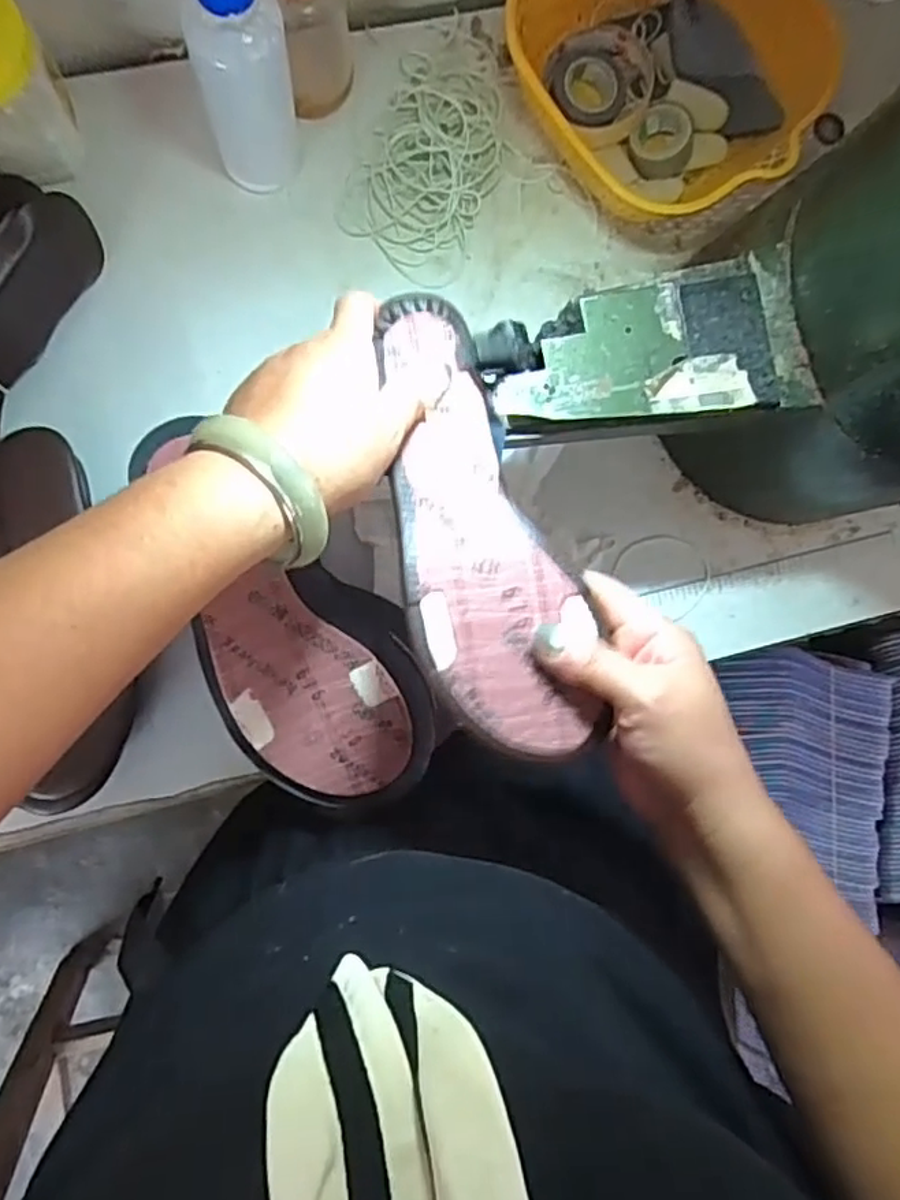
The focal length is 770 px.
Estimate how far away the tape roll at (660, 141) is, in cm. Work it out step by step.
Edges: (660, 101), (660, 180)
Physical size ≈ 5.9 cm
Apparent size = 180 − 101 = 79 px
Depth = focal length × physical size / apparent size = 770 × 5.9 / 79 = 57.5 cm
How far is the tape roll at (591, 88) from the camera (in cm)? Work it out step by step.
Edges: (584, 37), (584, 128)
Physical size ≈ 6.7 cm
Apparent size = 128 − 37 = 91 px
Depth = focal length × physical size / apparent size = 770 × 6.7 / 91 = 56.7 cm
